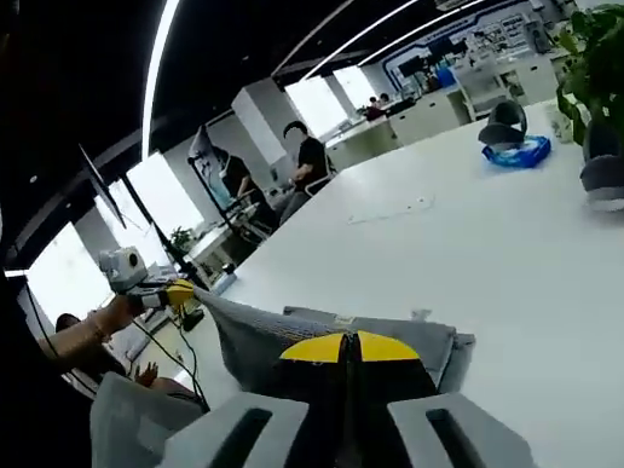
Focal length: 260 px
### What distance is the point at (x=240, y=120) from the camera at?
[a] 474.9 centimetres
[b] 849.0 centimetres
a

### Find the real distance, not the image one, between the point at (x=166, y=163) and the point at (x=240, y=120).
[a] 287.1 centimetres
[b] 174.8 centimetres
b

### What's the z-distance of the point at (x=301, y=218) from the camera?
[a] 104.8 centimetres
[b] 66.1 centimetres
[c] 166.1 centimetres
a

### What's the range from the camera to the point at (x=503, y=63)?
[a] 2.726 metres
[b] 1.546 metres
b

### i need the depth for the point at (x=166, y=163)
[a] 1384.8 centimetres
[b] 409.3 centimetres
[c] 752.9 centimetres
b

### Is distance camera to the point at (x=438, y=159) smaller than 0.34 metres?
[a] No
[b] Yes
a

